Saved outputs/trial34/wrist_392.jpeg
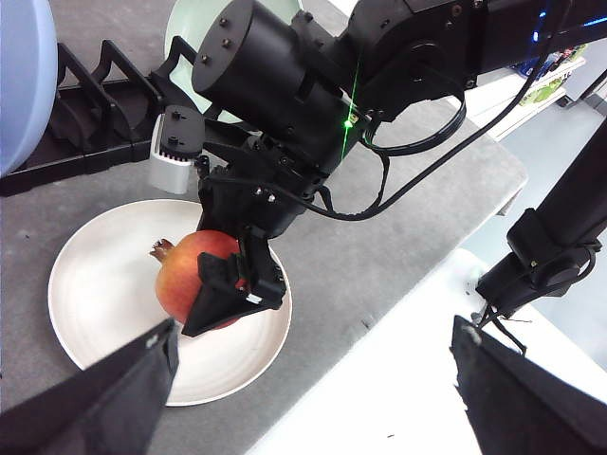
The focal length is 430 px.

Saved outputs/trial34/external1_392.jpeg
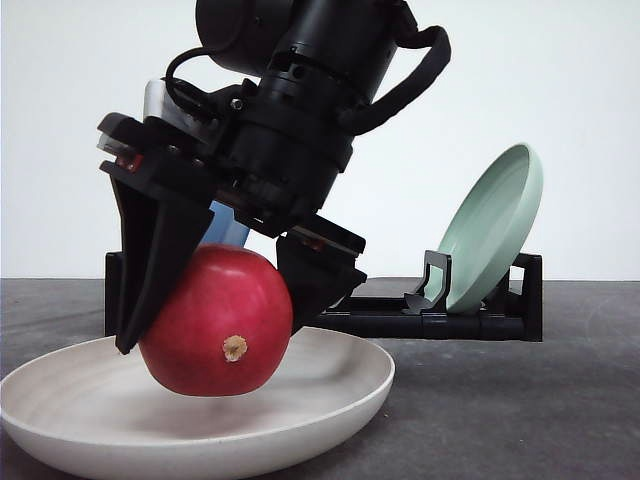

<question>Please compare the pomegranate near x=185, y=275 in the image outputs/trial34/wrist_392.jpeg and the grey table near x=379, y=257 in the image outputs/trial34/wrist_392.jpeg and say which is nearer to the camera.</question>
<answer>the pomegranate</answer>
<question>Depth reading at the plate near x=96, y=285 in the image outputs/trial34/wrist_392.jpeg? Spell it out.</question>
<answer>fourteen inches</answer>
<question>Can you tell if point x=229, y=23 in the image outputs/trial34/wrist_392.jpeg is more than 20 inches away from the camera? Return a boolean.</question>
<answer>false</answer>
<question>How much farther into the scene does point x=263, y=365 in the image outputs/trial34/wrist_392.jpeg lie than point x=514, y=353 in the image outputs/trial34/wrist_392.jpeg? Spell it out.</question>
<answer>ten inches</answer>
